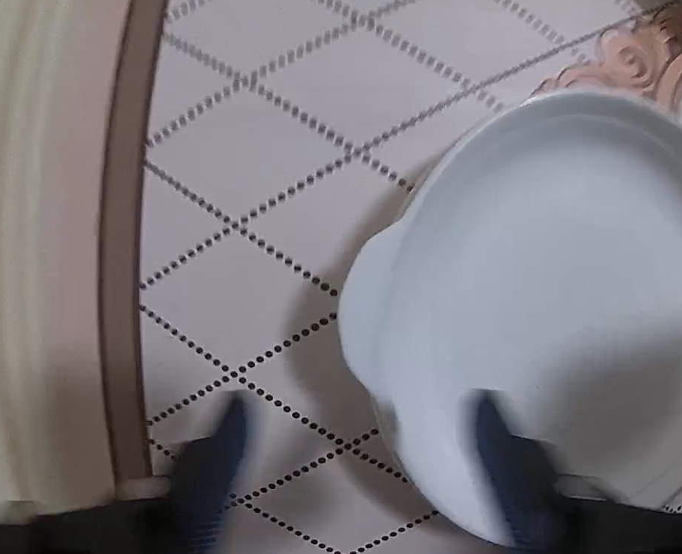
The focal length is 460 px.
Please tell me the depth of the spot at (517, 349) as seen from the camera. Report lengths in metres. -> 0.184 metres.
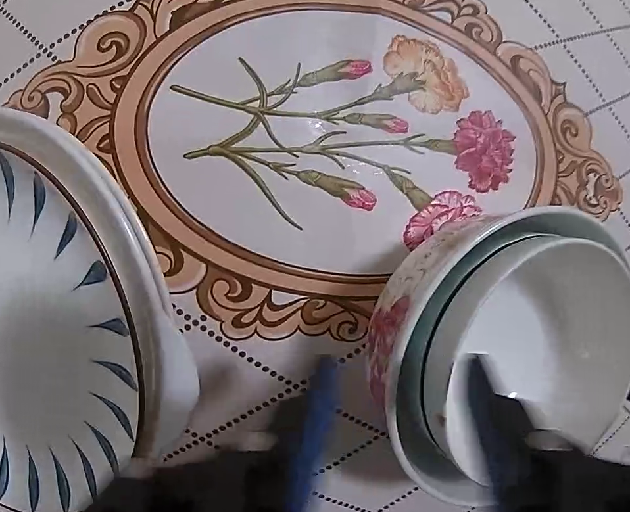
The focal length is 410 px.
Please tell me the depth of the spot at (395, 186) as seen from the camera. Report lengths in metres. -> 0.206 metres.
